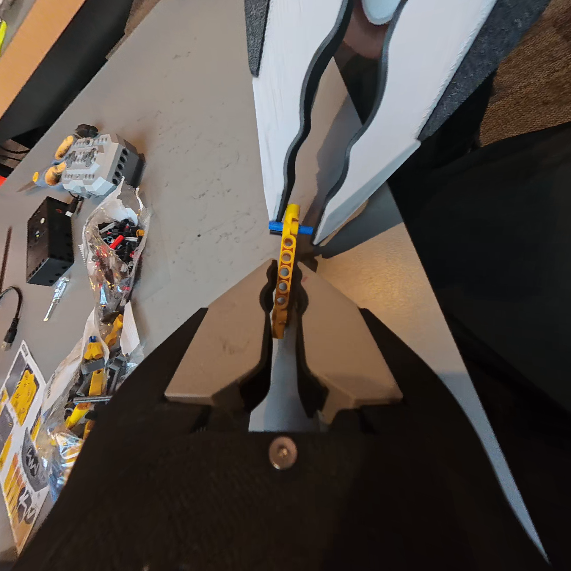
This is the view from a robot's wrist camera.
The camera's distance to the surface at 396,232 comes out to 13 centimeters.
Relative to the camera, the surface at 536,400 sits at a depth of 18 centimeters.
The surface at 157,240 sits 23 centimeters from the camera.
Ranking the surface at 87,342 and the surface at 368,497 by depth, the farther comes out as the surface at 87,342.
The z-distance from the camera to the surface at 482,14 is 7 centimeters.
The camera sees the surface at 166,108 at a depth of 27 centimeters.
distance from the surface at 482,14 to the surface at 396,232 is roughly 8 centimeters
